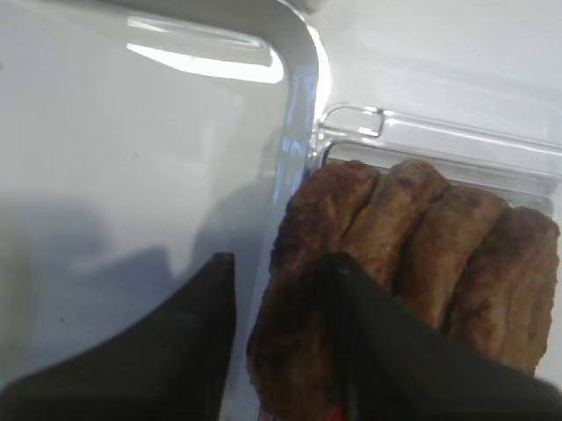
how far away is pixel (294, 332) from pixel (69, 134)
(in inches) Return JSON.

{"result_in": 4.8}

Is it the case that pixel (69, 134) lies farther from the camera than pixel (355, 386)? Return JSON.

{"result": true}

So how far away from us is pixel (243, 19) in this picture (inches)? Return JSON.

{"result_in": 6.8}

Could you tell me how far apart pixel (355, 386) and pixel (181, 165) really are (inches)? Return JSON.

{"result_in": 4.8}

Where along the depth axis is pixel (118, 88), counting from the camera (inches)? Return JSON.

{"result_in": 6.8}

